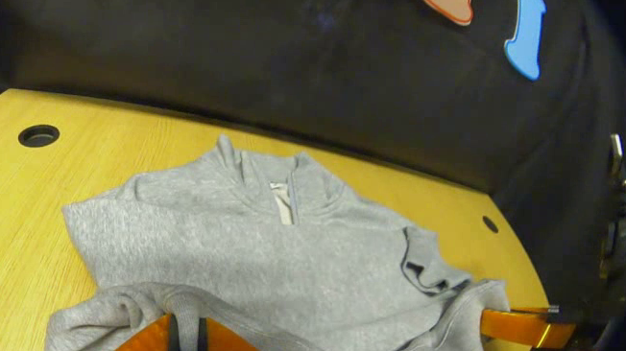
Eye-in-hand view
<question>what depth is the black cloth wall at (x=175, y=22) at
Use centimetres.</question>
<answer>Maybe 30.8 cm.</answer>
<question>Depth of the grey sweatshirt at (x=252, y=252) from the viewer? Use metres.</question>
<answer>About 0.242 m from the camera.</answer>
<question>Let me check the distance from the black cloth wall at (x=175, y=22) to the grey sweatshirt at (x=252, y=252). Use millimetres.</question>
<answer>It comes to 314 mm.</answer>
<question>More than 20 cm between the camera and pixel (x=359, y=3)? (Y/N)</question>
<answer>Y</answer>
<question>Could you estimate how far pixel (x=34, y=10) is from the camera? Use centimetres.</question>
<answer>21.6 cm.</answer>
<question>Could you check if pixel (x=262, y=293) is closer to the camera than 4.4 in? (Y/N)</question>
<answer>N</answer>
